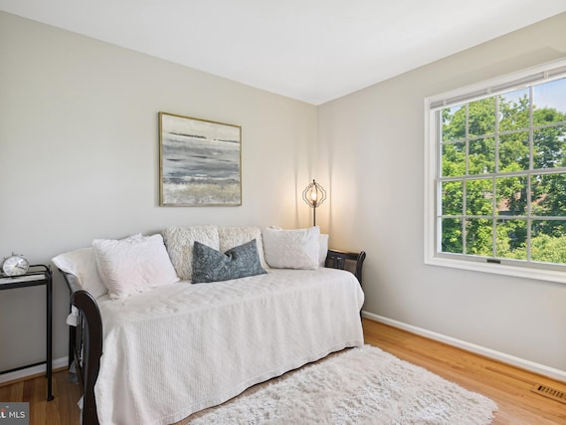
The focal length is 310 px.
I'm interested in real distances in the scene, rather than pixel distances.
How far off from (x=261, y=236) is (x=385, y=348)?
155 centimetres

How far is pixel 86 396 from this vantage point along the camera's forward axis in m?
1.58

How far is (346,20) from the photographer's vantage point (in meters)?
2.35

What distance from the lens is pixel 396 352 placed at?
269cm

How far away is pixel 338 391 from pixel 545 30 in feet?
9.69

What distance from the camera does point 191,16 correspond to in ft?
7.52

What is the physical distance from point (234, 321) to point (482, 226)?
2.26 m

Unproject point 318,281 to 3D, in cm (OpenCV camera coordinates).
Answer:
(30, 58, 266)

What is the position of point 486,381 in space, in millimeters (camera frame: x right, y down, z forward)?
(1443, 1198, 2243)

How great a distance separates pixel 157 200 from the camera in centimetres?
286

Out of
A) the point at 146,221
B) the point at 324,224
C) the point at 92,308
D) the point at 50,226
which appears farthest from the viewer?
the point at 324,224

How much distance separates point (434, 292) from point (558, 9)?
234 centimetres

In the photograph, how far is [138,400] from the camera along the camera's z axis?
1.65m

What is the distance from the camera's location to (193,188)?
10.0ft

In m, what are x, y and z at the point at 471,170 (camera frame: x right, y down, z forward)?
(1.68, -0.37, 2.83)

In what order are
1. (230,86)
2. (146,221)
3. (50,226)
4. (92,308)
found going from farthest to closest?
(230,86)
(146,221)
(50,226)
(92,308)

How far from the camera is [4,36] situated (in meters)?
2.19

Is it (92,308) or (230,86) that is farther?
(230,86)

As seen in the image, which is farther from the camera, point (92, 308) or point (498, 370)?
point (498, 370)

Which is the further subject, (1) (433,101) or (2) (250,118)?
(2) (250,118)

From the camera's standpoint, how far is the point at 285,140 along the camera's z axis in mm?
3847

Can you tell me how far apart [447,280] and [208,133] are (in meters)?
2.67

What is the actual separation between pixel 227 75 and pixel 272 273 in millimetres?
2076
